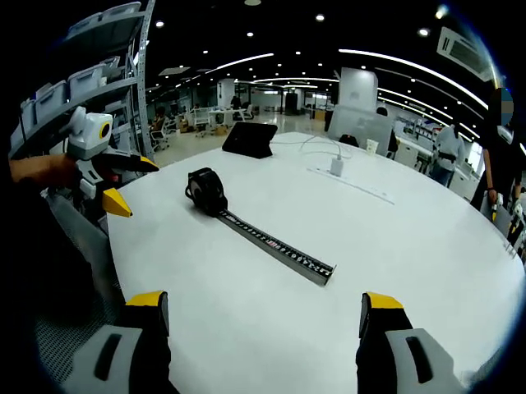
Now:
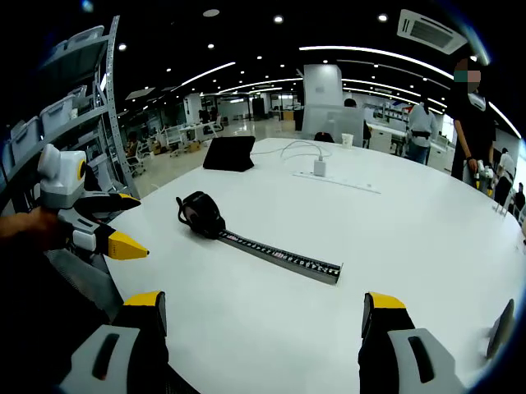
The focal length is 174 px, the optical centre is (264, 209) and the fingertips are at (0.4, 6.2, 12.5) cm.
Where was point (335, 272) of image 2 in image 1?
[326, 273]
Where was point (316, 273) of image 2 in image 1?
[306, 270]
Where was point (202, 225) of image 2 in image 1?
[204, 200]
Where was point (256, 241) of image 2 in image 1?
[253, 226]
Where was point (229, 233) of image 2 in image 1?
[229, 214]
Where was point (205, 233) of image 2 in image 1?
[206, 209]
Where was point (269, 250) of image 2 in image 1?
[263, 237]
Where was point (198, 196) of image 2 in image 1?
[205, 172]
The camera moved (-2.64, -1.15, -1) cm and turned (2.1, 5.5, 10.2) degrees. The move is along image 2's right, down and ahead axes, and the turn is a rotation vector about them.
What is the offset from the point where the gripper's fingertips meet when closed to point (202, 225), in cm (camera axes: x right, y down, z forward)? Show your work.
In image 1: (204, 200)
Lens distortion: small
Without the rotation = (204, 200) rotated by (-2.1, -5.5, -10.2) degrees = (185, 219)
Parallax in x = 185 - 202 = -17 px
Pixels from centre = 185 - 264 = -79 px
Depth = (focal length * move right - pixels from centre * move ahead) / parallax = (174 * (-2.64) - (-79) * (-1)) / (-17) = (-459.36 - 79) / (-17) = -538.36 / (-17) = 31.7 cm
Right of the camera: about -11.9 cm
Down from the camera: about 3.0 cm
From the fingertips = (right, down, depth) - fingertips = (-11.9, 3.0, 31.7) - (0.4, 6.2, 12.5) = (-12.3, -3.2, 19.2) cm
Between the fingers? no
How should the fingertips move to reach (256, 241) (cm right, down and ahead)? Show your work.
In image 1: (253, 226)
Lens distortion: small
Without the rotation = (253, 226) rotated by (-2.1, -5.5, -10.2) degrees = (240, 236)
Parallax in x = 240 - 256 = -16 px
Pixels from centre = 240 - 264 = -24 px
Depth = (focal length * move right - pixels from centre * move ahead) / parallax = (174 * (-2.64) - (-24) * (-1)) / (-16) = (-459.36 - 24) / (-16) = -483.36 / (-16) = 30.2 cm
Right of the camera: about -1.6 cm
Down from the camera: about 5.7 cm
From the fingertips = (right, down, depth) - fingertips = (-1.6, 5.7, 30.2) - (0.4, 6.2, 12.5) = (-2.0, -0.5, 17.7) cm
Between the fingers? no
